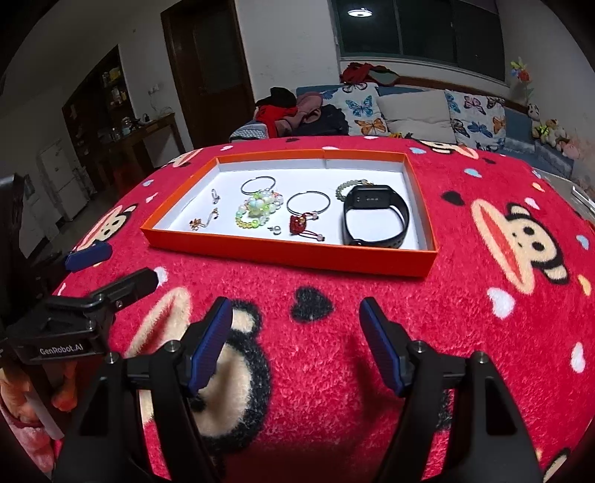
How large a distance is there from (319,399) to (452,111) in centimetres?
191.2

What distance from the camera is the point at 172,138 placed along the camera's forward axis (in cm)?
221.7

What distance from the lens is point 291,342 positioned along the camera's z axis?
140 millimetres

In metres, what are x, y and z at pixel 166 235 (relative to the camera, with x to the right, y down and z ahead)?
(-0.137, -0.007, 0.209)

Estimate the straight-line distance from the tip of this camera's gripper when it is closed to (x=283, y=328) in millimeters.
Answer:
32

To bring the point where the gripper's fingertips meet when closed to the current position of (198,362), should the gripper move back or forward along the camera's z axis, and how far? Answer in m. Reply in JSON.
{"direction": "back", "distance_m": 0.062}

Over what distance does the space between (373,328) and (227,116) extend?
8.389 ft

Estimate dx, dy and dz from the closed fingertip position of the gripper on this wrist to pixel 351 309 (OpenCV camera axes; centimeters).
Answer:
(3.7, 1.2, 2.7)

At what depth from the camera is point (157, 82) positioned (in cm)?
172.9

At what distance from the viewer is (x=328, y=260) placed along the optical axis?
0.563ft

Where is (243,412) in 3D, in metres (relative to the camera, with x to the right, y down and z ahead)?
(-0.033, 0.102, 0.105)

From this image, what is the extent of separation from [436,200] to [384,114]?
5.088ft

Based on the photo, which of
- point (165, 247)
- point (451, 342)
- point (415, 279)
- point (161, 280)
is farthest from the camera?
point (165, 247)

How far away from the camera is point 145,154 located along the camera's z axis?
2.375 m

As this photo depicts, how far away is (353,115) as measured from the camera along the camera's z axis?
4.677 feet

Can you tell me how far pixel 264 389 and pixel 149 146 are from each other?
10.598 ft

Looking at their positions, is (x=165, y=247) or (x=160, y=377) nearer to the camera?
(x=160, y=377)

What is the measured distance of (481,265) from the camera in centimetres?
16.0

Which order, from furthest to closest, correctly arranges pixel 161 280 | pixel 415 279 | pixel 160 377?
pixel 161 280 → pixel 415 279 → pixel 160 377

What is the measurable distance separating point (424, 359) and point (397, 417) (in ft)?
0.218

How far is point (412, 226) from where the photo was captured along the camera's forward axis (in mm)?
205

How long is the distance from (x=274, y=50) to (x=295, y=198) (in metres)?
1.998

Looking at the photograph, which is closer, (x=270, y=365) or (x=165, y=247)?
(x=270, y=365)

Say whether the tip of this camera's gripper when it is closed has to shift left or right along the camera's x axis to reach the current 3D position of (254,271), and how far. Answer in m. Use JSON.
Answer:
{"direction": "left", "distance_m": 0.038}

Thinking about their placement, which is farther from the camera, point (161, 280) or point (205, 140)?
point (205, 140)

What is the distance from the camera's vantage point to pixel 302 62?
4.909 feet

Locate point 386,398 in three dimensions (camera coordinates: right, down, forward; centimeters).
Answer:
(5.2, 9.2, 10.3)
